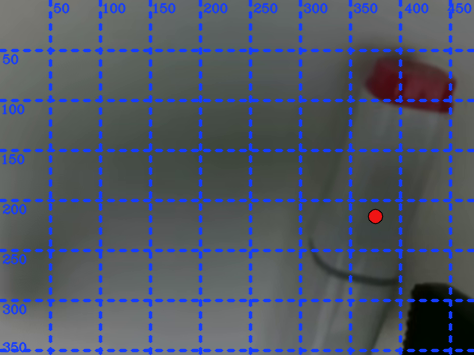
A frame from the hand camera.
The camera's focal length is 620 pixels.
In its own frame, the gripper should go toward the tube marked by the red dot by 0.029 metres to the right and 0.026 metres up.
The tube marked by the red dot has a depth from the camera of 0.104 metres.
